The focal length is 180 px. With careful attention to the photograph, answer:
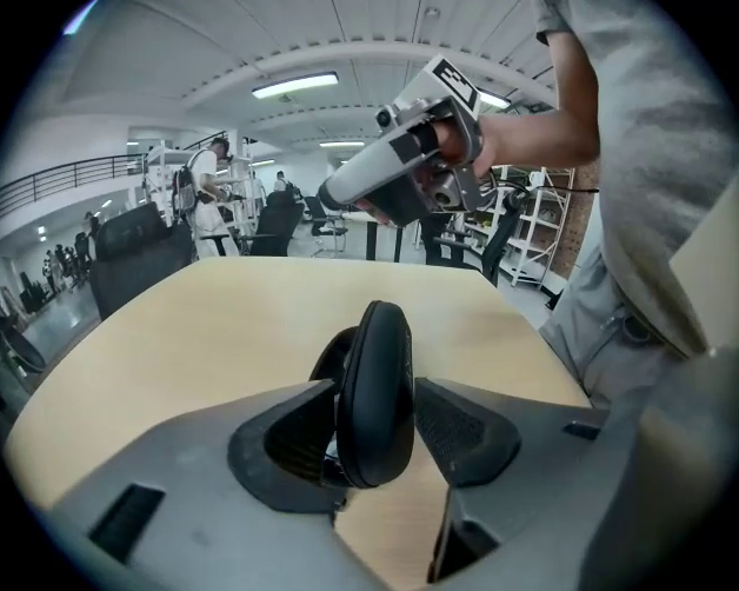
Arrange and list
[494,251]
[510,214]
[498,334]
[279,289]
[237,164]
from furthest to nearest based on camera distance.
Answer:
[237,164], [494,251], [510,214], [279,289], [498,334]

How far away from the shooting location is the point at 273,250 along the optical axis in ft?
4.319

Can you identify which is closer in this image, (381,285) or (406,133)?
(406,133)

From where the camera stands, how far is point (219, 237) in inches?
43.02

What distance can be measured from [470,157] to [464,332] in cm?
25.2

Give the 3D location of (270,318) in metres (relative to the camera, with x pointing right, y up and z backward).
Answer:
(-0.176, -0.041, -0.293)

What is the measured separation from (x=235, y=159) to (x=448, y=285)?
4.231m

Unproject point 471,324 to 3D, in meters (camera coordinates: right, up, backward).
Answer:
(0.183, -0.053, -0.291)

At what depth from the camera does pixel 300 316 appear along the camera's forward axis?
0.990 feet

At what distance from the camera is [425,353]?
242 mm

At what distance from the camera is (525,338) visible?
25.2cm

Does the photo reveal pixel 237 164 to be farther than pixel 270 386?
Yes

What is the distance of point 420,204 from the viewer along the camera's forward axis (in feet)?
0.538

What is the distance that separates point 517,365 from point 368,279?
33.8cm

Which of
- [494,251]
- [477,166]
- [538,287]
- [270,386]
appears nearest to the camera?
[477,166]

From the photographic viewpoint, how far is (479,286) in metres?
0.402

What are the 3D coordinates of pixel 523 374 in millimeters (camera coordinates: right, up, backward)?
(221, -116, -195)

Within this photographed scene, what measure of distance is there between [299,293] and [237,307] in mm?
132

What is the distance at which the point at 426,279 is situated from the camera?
1.393 feet

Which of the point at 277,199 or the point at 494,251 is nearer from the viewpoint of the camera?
the point at 494,251

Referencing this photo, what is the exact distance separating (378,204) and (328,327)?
203 mm

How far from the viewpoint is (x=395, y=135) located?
0.334ft

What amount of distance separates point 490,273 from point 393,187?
1.308 metres
